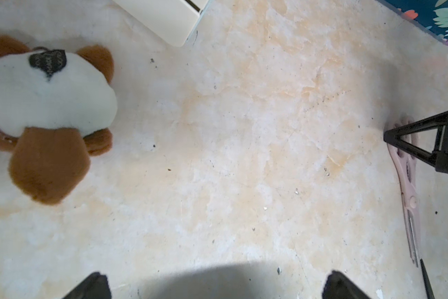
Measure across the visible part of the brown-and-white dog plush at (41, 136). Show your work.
True span ~ 8.5 cm
Edges: (35, 200), (50, 50)
Span in the image = sqrt((50 - 35)**2 + (200 - 50)**2) = 151 px
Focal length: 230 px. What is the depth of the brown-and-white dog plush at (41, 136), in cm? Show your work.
Distance = focal length * true span / span in the image = 230 * 8.5 / 151 = 12.9 cm
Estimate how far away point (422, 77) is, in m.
0.41
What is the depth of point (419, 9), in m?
0.43
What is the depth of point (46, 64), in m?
0.14
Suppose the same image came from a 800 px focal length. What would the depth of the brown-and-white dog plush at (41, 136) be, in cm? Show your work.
Distance = focal length * true span / span in the image = 800 * 8.5 / 151 = 45.0 cm
